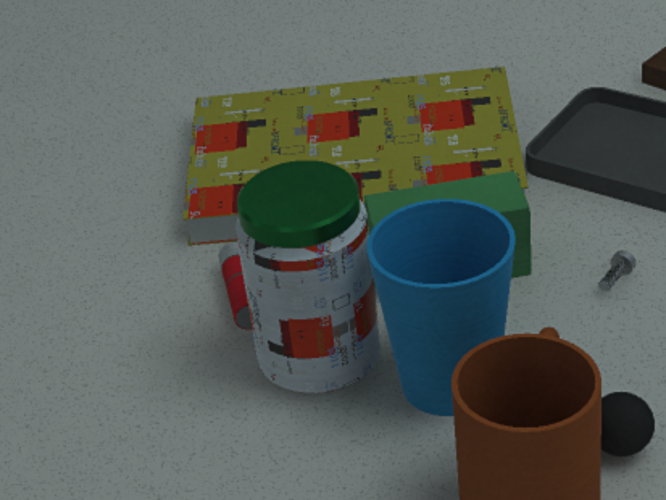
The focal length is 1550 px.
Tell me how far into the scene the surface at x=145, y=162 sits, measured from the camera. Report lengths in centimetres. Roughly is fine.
Approx. 117 cm
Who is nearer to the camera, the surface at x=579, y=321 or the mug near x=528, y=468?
The mug near x=528, y=468
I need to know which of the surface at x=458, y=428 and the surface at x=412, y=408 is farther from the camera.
The surface at x=412, y=408
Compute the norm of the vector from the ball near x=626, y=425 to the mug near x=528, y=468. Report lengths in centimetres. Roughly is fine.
Approx. 10 cm
